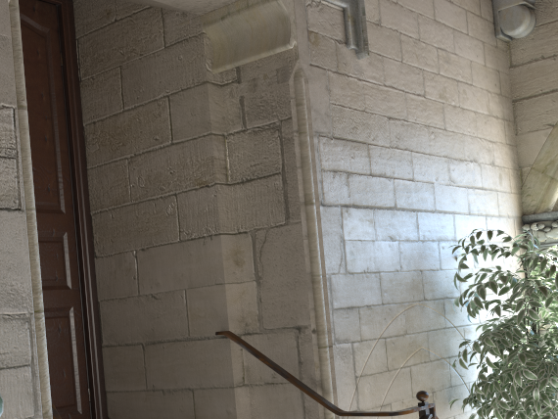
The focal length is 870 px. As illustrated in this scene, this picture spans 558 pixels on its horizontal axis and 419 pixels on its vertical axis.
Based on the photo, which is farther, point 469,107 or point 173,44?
point 469,107

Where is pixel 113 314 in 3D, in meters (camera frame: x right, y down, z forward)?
(-0.74, 0.47, 3.83)

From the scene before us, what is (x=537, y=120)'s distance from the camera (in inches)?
194

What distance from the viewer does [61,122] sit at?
3.93 meters

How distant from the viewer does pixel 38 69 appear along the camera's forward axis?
3.88 metres

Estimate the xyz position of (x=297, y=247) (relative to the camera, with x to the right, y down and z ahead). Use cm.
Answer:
(7, 15, 334)

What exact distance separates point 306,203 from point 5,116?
1374 mm

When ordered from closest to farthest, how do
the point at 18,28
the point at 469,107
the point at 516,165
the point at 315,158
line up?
the point at 18,28 < the point at 315,158 < the point at 469,107 < the point at 516,165

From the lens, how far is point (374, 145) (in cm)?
374

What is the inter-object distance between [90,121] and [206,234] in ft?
2.89

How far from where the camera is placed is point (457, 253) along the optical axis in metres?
4.23

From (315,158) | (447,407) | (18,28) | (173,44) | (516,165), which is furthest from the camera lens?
(516,165)

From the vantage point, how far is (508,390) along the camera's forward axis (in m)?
3.77

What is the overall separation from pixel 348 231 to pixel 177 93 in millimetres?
912

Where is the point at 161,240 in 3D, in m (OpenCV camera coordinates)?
(-0.50, 0.13, 3.67)

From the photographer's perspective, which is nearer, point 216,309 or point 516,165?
point 216,309

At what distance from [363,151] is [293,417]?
1.14 metres

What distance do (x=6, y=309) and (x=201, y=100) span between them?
5.28 ft

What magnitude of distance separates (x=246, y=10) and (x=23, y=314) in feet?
5.58

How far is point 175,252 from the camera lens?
361cm

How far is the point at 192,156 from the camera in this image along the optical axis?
11.7ft

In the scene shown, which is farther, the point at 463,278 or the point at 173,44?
the point at 463,278

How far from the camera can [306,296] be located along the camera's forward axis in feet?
10.8
